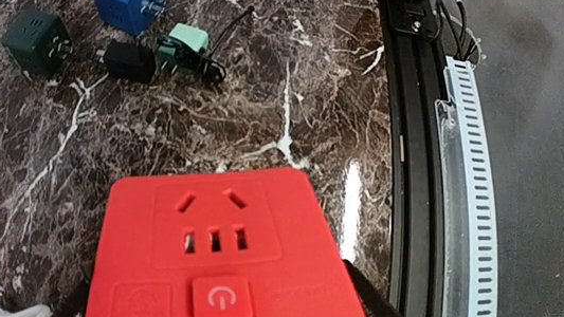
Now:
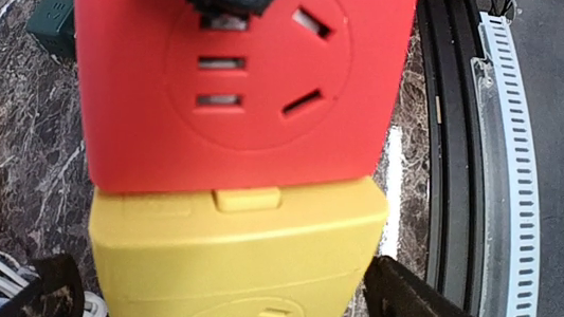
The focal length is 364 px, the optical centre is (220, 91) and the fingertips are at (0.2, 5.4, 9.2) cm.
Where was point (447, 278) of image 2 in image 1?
[407, 308]
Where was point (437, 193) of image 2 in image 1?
[399, 228]
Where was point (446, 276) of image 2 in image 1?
[406, 306]
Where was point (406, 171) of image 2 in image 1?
[370, 206]
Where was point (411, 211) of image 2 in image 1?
[373, 244]
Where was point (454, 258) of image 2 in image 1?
[415, 288]
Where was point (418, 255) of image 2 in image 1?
[380, 285]
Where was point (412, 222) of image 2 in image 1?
[374, 254]
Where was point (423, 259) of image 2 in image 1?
[385, 290]
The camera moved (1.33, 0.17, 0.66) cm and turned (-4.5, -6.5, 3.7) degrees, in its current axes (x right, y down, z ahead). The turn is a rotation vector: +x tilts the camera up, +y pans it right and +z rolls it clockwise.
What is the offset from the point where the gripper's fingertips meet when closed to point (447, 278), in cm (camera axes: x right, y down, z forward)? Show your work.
Match in image 1: (407, 308)
Lens distortion: too large to triangulate
Estimated depth ≈ 23.8 cm
Right of the camera ≈ 19.2 cm
Down from the camera ≈ 15.9 cm
Offset = (right, down, depth) - fingertips = (19.2, 15.9, 23.8) - (0.2, 5.4, 9.2) = (19.0, 10.5, 14.6) cm
Between the fingers? no
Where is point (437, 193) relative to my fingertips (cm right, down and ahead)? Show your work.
Match in image 1: (399, 228)
Lens distortion: too large to triangulate
Estimated depth ≈ 27.6 cm
Right of the camera ≈ 19.4 cm
Down from the camera ≈ 9.2 cm
Offset = (right, down, depth) - fingertips = (19.4, 9.2, 27.6) - (0.2, 5.4, 9.2) = (19.2, 3.8, 18.4) cm
Between the fingers? no
